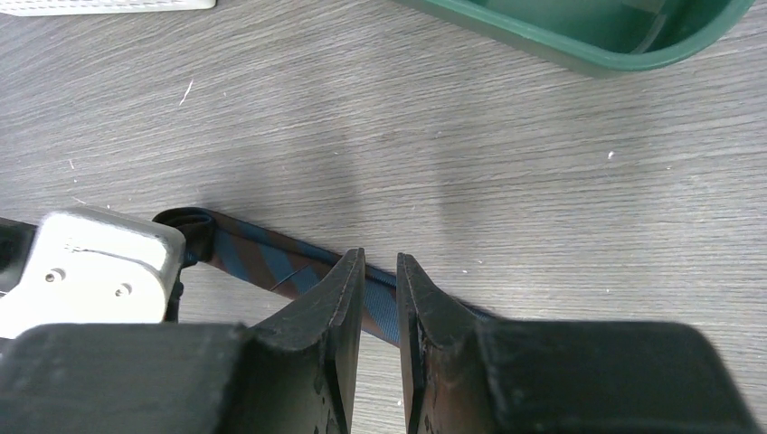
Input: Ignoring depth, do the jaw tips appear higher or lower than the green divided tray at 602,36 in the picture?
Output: lower
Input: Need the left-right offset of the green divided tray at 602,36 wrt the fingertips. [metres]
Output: right 0.112
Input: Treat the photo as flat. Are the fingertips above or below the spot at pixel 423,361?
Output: above
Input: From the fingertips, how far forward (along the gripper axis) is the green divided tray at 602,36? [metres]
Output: 0.113
